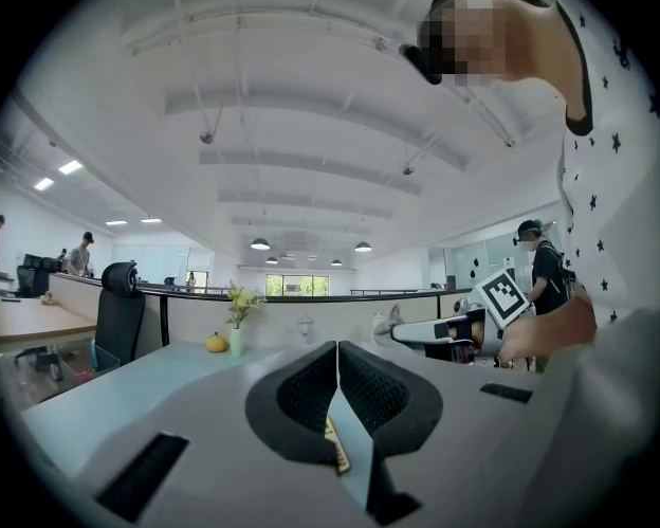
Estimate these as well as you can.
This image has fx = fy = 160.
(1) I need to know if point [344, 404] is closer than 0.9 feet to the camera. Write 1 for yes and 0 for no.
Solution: 0
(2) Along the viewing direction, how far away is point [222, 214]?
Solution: around 13.5 feet
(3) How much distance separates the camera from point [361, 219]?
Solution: around 17.4 feet
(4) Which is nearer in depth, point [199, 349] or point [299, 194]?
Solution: point [199, 349]
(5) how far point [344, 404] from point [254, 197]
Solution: around 15.8 feet
